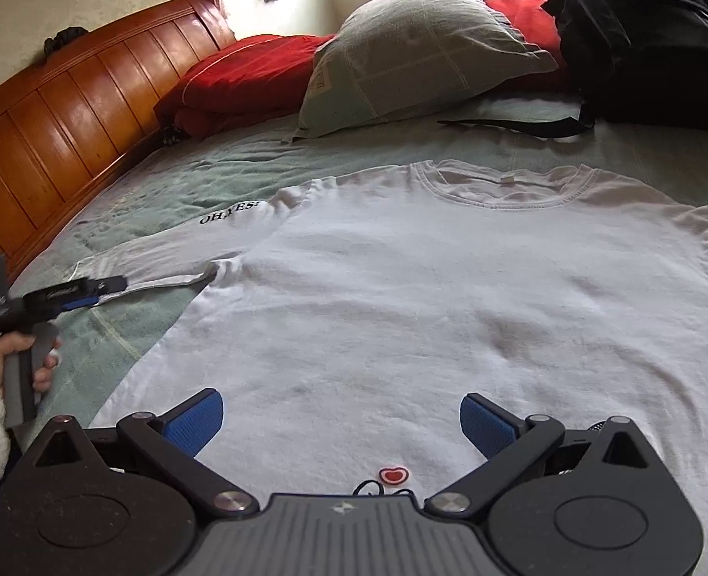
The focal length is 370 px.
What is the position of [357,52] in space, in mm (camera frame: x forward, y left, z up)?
(555, -10, 412)

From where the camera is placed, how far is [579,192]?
0.947ft

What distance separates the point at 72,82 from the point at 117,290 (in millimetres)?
1036

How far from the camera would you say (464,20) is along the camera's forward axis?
47.4 centimetres

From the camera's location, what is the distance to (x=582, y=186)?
293 mm

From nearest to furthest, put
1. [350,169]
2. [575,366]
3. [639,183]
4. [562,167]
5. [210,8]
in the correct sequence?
1. [575,366]
2. [639,183]
3. [562,167]
4. [350,169]
5. [210,8]

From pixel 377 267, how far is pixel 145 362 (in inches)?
8.44

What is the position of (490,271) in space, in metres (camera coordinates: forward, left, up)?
(0.250, -0.097, 0.012)

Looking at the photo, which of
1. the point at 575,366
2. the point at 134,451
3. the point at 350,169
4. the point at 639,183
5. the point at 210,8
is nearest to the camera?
the point at 134,451

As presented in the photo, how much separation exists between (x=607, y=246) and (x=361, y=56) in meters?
0.513

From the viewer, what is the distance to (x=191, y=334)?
0.295m

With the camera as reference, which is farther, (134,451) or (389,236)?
(389,236)

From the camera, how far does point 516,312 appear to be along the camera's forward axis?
21.7cm

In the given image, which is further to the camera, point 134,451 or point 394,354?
point 394,354

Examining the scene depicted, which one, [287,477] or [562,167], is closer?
[287,477]

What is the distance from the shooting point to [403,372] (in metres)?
0.211

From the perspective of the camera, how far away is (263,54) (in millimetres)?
904

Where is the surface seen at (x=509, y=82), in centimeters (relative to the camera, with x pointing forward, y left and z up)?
(50.2, -25.6, 34.0)

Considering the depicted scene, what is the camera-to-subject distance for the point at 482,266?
0.255 m

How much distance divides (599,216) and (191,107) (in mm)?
1002

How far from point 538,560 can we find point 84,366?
0.422 m

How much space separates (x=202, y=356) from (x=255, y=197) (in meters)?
0.269

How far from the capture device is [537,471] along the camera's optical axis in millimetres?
68
